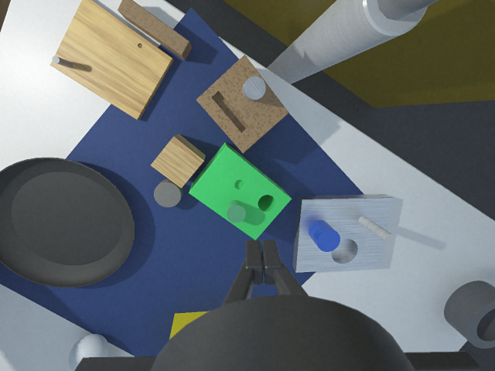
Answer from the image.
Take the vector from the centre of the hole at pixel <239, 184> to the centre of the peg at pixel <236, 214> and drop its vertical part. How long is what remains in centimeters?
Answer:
3
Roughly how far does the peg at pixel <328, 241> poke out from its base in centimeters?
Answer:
3
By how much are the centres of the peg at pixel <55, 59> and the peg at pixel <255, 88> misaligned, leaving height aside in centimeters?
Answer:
21
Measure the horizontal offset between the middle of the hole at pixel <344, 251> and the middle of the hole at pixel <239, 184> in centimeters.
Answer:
21
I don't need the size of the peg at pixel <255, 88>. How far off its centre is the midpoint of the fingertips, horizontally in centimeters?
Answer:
11
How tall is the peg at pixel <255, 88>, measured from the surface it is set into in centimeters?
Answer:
2
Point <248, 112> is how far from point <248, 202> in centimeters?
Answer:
11
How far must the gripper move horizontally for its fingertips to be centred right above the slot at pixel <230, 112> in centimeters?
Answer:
9
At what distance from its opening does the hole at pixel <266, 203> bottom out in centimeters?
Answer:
4
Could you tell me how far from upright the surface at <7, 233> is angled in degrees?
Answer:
60
